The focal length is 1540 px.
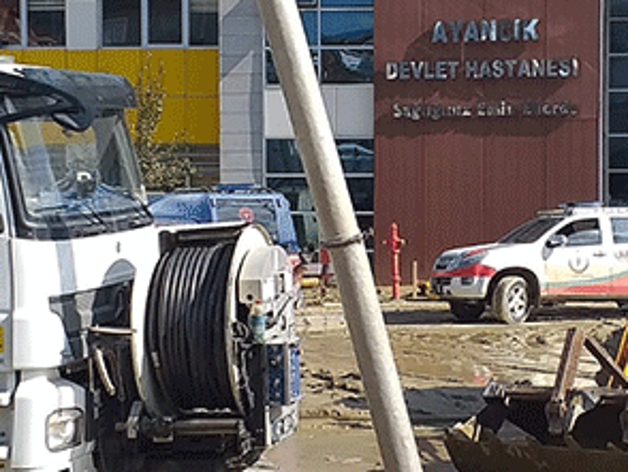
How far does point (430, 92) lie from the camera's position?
108 feet

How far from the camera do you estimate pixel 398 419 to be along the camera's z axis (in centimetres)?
858

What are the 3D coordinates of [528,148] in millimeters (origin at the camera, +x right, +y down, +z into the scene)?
(4547, -1855, 32430)

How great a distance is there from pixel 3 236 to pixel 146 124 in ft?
81.0

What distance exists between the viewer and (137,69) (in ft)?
115

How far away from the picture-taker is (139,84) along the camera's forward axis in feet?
113

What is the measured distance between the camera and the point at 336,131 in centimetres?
3358

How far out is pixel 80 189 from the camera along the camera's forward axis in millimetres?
9229

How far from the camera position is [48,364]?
854 cm

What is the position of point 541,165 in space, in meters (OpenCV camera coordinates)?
(4.81, -1.49, 32.39)

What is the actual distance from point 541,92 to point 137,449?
24.2 meters

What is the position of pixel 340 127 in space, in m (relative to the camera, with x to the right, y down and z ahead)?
(0.59, -2.39, 33.70)

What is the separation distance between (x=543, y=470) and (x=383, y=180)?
922 inches

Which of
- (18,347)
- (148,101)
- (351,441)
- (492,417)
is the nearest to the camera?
(18,347)

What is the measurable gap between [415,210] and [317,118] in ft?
80.6

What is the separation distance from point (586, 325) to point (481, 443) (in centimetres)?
1150

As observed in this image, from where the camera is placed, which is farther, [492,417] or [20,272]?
[492,417]

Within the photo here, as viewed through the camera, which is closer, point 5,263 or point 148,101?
point 5,263

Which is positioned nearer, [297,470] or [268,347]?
[268,347]

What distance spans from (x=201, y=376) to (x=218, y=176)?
26285mm

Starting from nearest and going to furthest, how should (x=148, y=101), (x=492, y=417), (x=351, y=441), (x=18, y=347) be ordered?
(x=18, y=347), (x=492, y=417), (x=351, y=441), (x=148, y=101)

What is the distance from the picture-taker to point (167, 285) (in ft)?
29.9

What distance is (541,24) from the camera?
32.2 metres
